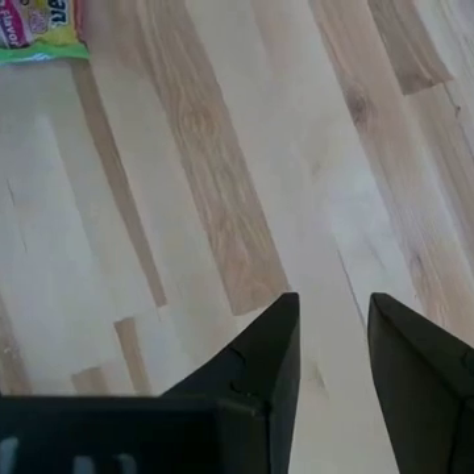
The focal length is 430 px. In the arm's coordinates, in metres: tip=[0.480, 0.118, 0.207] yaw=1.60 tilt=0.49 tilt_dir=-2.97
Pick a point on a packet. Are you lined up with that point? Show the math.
Packet: pixel (4, 32)
Going straight down, the gripper lands at: (333, 300)
Offset right in the image ≈ -0.226 m
Offset up in the image ≈ 0.185 m
Image right, in the arm's axes = (cos(yaw), sin(yaw)) = (cos(1.60), sin(1.60)) = (-0.029, 1.000)
Image up, in the arm's axes = (-sin(yaw), cos(yaw)) = (-1.000, -0.029)
Move = offset right × image right + offset up × image up = -0.226 × (-0.029, 1.000) + 0.185 × (-1.000, -0.029) = (-0.178, -0.231) m
Goal = tip + move = (0.480, 0.118) + (-0.178, -0.231) = (0.302, -0.113) m
Length of the move = √((-0.178)² + (-0.231)²) = 0.292 m
Lined up (within 0.02 m)? 0.292 ≥ 0.02, so no
